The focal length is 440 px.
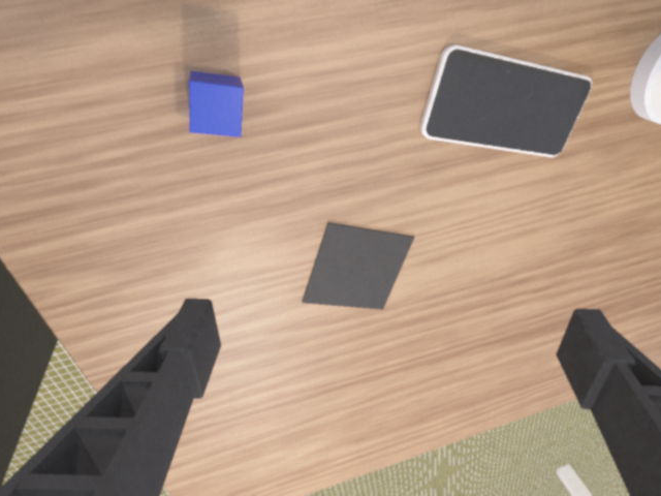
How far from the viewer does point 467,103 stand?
36.0 cm

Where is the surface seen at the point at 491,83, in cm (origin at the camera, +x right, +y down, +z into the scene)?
(13.4, -13.7, 35.5)

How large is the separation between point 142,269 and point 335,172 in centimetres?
18.4

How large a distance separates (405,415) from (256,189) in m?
0.392

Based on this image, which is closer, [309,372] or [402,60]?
[402,60]

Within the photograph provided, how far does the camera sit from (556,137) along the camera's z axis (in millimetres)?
399

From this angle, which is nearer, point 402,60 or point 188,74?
point 188,74

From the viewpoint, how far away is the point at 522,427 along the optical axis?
254.2cm

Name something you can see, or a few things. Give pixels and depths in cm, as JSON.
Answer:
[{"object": "phone", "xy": [502, 102], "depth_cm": 36.7}, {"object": "cube", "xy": [215, 103], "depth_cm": 29.1}, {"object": "tile", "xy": [356, 267], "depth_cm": 43.0}]

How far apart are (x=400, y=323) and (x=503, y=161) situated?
20.7cm

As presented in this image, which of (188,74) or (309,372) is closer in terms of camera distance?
(188,74)

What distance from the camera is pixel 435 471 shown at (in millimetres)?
2558

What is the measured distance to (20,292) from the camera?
3.037 ft

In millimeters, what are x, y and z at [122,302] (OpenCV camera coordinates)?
(-182, 48, 392)

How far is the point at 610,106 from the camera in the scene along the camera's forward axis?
0.405 metres

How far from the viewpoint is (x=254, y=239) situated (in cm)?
39.0

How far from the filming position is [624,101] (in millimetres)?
406

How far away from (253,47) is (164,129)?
88 millimetres
